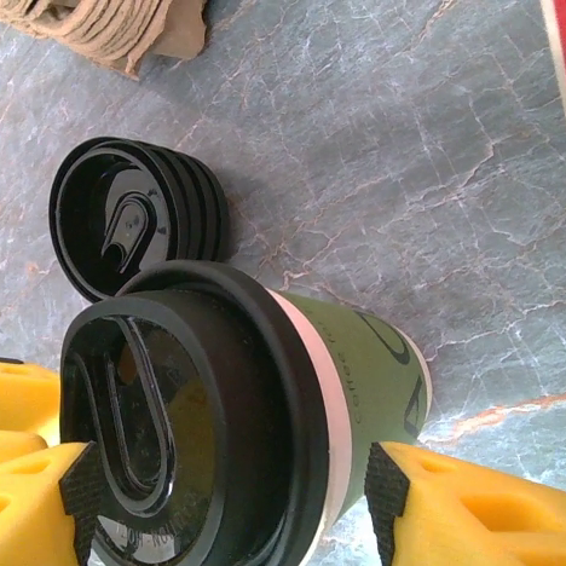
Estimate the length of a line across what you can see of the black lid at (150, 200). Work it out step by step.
Real size ≈ 9.7 cm
Opposite edges: (50, 235), (214, 178)
Size in the image = sqrt((214 - 50)^2 + (235 - 178)^2) = 174 px
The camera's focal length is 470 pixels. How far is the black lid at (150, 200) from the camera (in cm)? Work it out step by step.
Distance = focal length * real size / size in the image = 470 * 9.7 / 174 = 26.2 cm
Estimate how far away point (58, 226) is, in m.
0.261
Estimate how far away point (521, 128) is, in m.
0.177
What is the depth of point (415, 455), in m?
0.082
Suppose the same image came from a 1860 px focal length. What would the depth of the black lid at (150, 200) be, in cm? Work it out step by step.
Distance = focal length * real size / size in the image = 1860 * 9.7 / 174 = 103.7 cm
